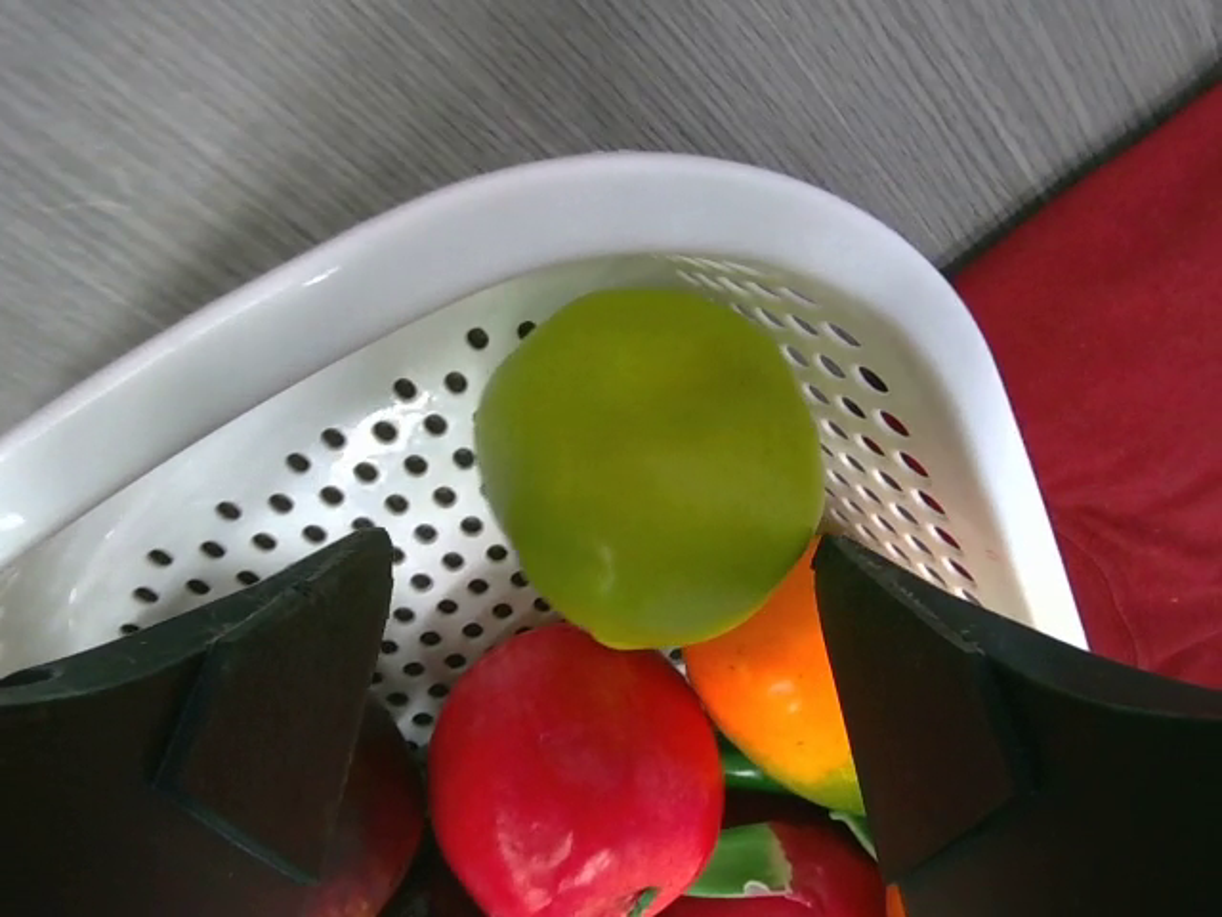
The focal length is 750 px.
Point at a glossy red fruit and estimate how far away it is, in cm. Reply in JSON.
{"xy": [575, 765], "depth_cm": 16.6}
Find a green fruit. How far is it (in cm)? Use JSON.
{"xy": [646, 444], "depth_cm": 13.0}
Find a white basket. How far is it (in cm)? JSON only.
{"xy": [298, 415], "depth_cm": 17.4}
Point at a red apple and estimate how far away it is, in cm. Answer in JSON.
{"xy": [379, 830], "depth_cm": 16.9}
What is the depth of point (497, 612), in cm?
21.6
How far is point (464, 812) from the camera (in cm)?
17.1
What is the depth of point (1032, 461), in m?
0.214
